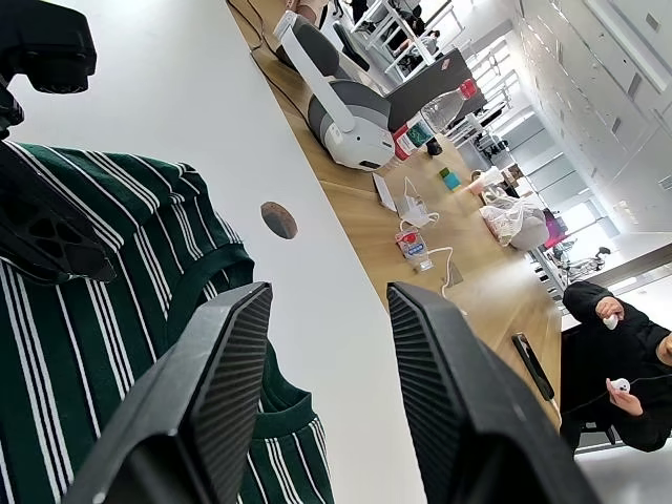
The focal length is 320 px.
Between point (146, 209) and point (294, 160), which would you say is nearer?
point (146, 209)

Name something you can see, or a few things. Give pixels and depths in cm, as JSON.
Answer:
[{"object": "collar", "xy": [197, 281], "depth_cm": 23.8}]

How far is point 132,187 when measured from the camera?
22.3 cm

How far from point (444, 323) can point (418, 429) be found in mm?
25

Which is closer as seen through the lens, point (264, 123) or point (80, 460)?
point (80, 460)

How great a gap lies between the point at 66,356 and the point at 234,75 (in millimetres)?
420

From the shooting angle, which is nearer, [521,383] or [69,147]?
[521,383]

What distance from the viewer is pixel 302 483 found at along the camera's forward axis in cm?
22.1

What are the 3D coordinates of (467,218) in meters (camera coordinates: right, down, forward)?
(0.475, -0.185, 1.130)

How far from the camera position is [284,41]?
50.7cm

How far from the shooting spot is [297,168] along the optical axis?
1.446 ft

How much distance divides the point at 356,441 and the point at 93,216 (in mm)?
263

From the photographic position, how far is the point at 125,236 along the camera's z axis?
0.213 metres

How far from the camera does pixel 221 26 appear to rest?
483mm

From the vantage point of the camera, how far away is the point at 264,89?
1.596 ft

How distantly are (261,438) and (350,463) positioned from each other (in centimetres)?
9.3

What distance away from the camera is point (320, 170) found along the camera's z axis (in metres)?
0.493

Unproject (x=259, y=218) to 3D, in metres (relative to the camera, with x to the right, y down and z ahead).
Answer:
(-0.077, -0.055, 0.334)
